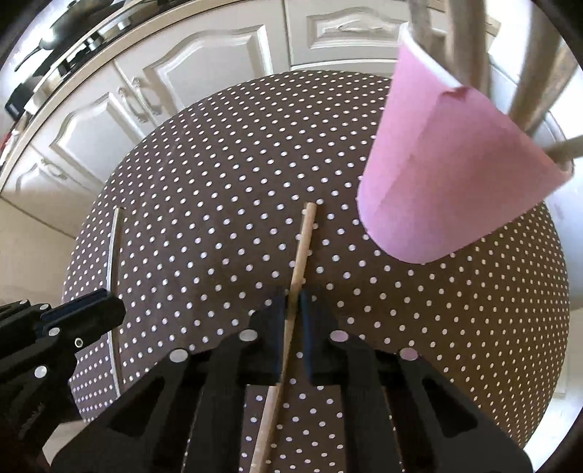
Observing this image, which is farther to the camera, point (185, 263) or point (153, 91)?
point (153, 91)

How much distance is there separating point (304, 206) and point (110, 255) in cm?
15.8

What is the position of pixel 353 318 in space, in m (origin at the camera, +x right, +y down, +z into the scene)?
(0.034, 0.044, 0.112)

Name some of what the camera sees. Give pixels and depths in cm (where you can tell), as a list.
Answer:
- wooden stick (304, 239): 12.6 cm
- cup (448, 163)

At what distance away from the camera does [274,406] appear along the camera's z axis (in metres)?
0.096

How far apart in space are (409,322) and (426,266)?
0.035 meters

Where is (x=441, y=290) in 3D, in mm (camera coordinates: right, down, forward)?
(91, 32, 111)

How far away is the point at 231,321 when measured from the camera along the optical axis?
0.117m

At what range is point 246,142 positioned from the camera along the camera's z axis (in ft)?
0.515

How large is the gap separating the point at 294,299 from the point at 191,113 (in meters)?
0.192

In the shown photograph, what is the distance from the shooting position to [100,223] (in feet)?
0.491

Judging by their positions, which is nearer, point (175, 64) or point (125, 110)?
point (175, 64)

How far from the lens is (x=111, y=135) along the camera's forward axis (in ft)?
1.418

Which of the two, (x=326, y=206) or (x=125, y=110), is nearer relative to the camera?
(x=326, y=206)

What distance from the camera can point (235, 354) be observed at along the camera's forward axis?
0.068 metres

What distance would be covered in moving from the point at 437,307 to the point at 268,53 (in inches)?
22.70

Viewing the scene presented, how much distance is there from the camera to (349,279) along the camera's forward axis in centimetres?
11.9

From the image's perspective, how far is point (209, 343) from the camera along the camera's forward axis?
113 mm
